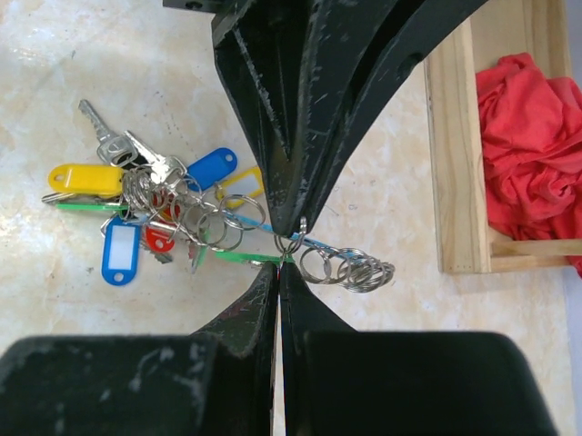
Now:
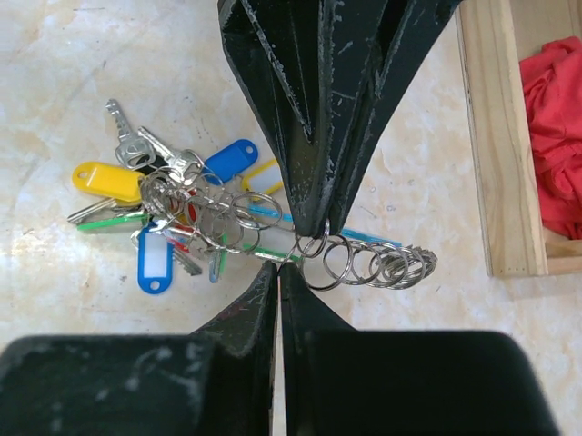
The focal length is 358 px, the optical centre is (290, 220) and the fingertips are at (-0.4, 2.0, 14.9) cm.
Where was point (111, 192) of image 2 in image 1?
[89, 188]
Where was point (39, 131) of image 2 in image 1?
[3, 120]
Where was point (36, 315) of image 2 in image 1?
[0, 305]
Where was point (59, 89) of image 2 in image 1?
[25, 78]
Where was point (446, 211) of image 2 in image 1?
[403, 210]
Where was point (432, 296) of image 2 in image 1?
[387, 290]
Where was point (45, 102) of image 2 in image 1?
[10, 90]
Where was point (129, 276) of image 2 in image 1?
[95, 268]
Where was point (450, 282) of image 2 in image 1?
[405, 277]
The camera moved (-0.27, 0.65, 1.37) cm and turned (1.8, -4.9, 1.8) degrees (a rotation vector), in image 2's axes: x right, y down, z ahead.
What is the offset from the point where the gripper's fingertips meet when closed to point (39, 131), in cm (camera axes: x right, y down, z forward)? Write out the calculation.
In image 1: (3, 120)
Lens distortion: small
Without the rotation = (3, 120) rotated by (-1.8, 4.9, -1.8) degrees = (50, 146)
Shift in y = 146 - 131 = 15 px
Pixels from centre = 146 - 220 = -74 px
Depth = (focal length · move down - pixels from centre · move ahead) / shift = (358 · 0.65 - (-74) · 1.37) / 15 = (232.7 - (-101.38)) / 15 = 334.08 / 15 = 22.3 cm
Right of the camera ≈ -15.9 cm
Down from the camera ≈ -5.7 cm
Offset = (right, down, depth) - fingertips = (-15.9, -5.7, 22.3) - (-0.4, 2.0, 14.9) = (-15.5, -7.7, 7.4) cm
If I closed now, would that point be between the fingertips? no
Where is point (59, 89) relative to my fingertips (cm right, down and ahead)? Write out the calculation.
In image 1: (25, 78)
Lens distortion: small
Without the rotation = (25, 78) rotated by (-1.8, 4.9, -1.8) degrees = (68, 106)
Shift in y = 106 - 89 = 17 px
Pixels from centre = 106 - 220 = -114 px
Depth = (focal length · move down - pixels from centre · move ahead) / shift = (358 · 0.65 - (-114) · 1.37) / 17 = (232.7 - (-156.18)) / 17 = 388.88 / 17 = 22.9 cm
Right of the camera ≈ -15.0 cm
Down from the camera ≈ -8.6 cm
Offset = (right, down, depth) - fingertips = (-15.0, -8.6, 22.9) - (-0.4, 2.0, 14.9) = (-14.6, -10.6, 8.0) cm
If I closed now, would that point be between the fingertips? no
